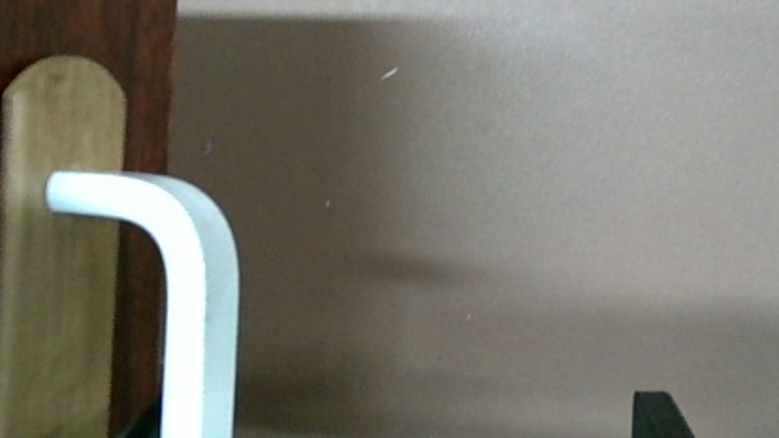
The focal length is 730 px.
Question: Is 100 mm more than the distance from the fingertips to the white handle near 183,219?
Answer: Yes.

